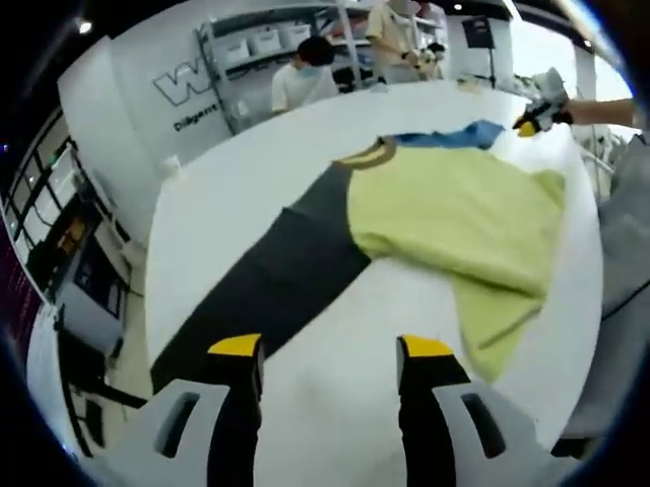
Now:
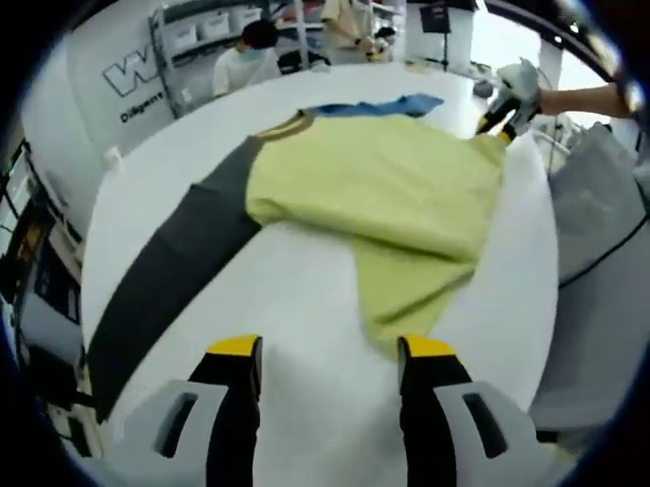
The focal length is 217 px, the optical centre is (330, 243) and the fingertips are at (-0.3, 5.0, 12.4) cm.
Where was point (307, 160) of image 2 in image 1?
[401, 194]
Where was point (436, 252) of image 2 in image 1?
[515, 288]
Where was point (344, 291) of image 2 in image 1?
[448, 323]
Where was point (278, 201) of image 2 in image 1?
[388, 237]
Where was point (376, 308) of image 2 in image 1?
[473, 339]
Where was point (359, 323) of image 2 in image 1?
[460, 351]
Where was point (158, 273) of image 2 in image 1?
[254, 297]
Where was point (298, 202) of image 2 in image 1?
[404, 238]
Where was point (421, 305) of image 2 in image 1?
[504, 336]
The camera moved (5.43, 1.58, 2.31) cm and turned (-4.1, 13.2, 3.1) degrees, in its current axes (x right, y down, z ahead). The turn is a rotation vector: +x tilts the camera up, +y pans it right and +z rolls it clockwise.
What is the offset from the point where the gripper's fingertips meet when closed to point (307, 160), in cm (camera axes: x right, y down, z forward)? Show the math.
Same point in image 1: (401, 194)
Lens distortion: too large to triangulate
Estimated depth ≈ 25.9 cm
Right of the camera ≈ -2.9 cm
Down from the camera ≈ -10.5 cm
Offset = (right, down, depth) − fingertips = (-2.9, -10.5, 25.9) − (-0.3, 5.0, 12.4) = (-2.6, -15.5, 13.5) cm
Between the fingers? no
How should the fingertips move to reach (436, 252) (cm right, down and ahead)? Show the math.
Same point in image 1: (515, 288)
Lens distortion: too large to triangulate
Estimated depth ≈ 16.6 cm
Right of the camera ≈ 8.9 cm
Down from the camera ≈ 0.7 cm
Offset = (right, down, depth) − fingertips = (8.9, 0.7, 16.6) − (-0.3, 5.0, 12.4) = (9.2, -4.3, 4.2) cm
Between the fingers? no
